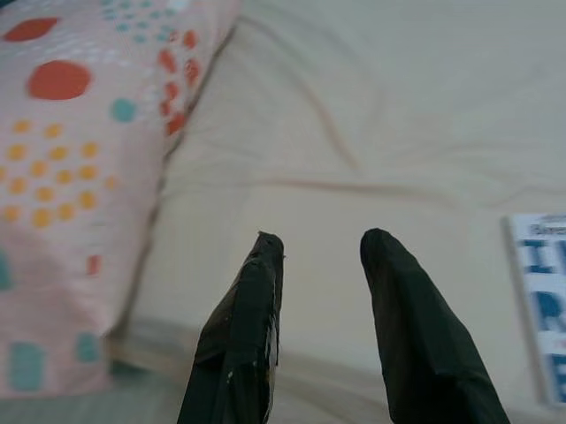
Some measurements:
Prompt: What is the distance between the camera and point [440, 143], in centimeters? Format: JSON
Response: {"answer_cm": 49.1}

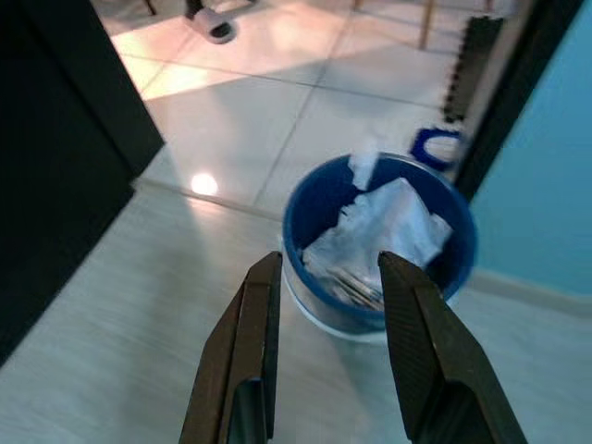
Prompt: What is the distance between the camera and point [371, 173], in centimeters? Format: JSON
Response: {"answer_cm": 65.0}

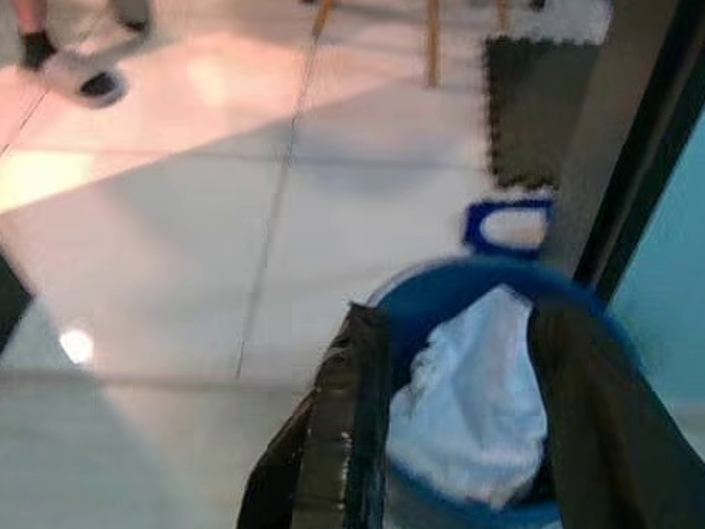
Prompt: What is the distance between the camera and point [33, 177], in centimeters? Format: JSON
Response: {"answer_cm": 118.8}

